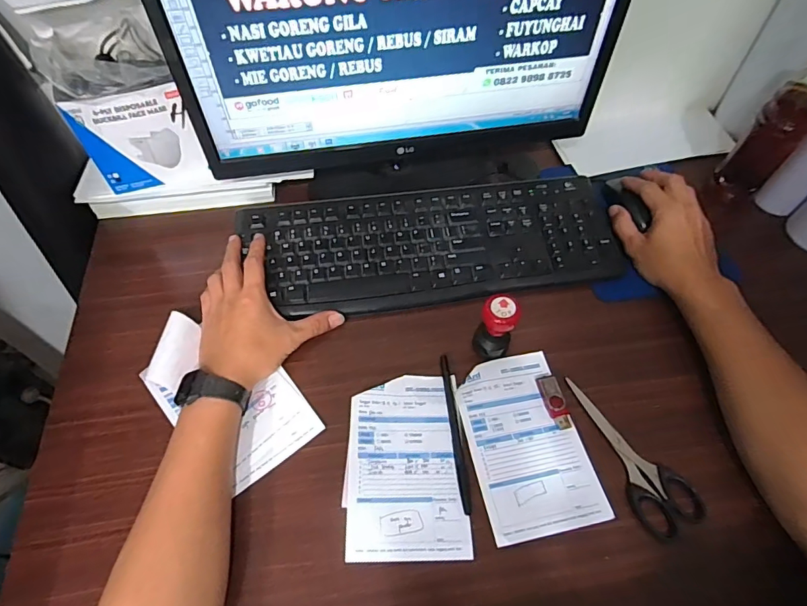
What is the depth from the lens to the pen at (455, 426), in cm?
43.5
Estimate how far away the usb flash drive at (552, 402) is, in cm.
44.6
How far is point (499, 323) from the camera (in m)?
0.433
